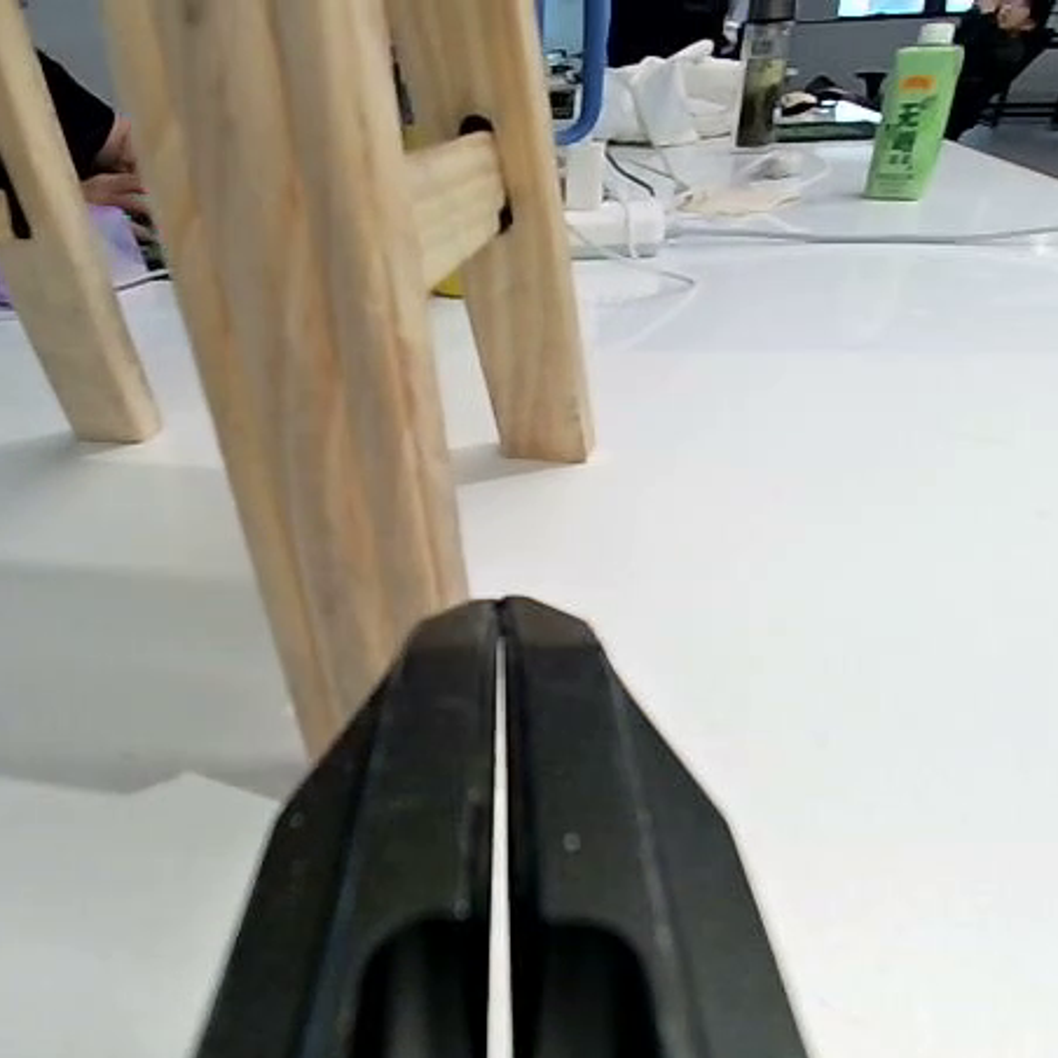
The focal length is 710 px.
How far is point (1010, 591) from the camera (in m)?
0.203
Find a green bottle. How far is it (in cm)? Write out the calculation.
Position in the image: (923, 83)
Edge pixels: (883, 104), (947, 119)
Size in pixels = sqrt((947 - 883)^2 + (119 - 104)^2) = 66 px
True size: about 6.0 cm
Depth = focal length * true size / size in pixels = 710 * 6.0 / 66 = 64.5 cm
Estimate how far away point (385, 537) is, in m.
0.129
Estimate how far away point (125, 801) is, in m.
0.161
